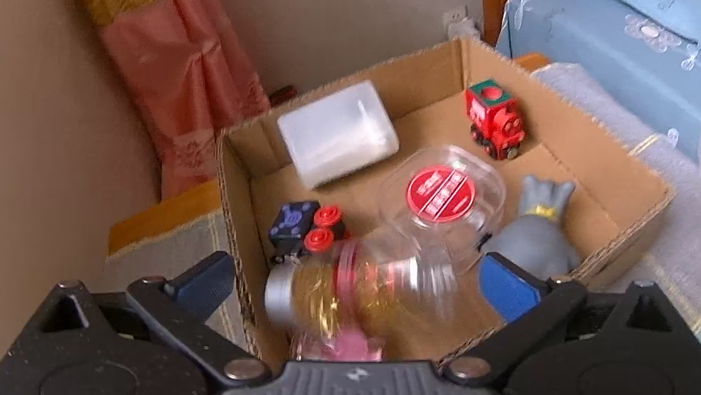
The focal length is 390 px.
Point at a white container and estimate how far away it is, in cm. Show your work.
Pixel: (342, 133)
Endpoints: (290, 155), (386, 114)
Size in pixels = √((386 − 290)² + (155 − 114)²) = 104 px
Physical size ≈ 8.3 cm
Depth = focal length × physical size ÷ size in pixels = 390 × 8.3 ÷ 104 = 31.1 cm
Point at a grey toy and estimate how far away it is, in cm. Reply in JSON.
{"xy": [534, 240], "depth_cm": 20.0}
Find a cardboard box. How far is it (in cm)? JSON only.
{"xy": [617, 205], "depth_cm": 22.5}
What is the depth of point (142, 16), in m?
0.519
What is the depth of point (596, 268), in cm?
16.0
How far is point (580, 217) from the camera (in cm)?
24.5
